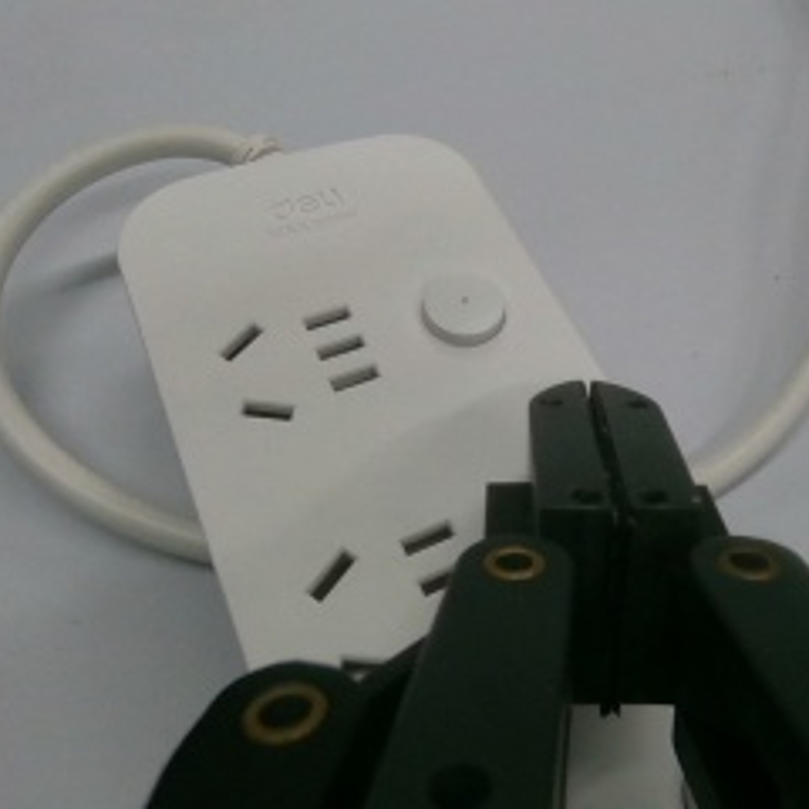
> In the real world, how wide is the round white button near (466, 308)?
1.4 centimetres
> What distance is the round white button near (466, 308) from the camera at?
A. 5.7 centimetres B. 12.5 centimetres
B
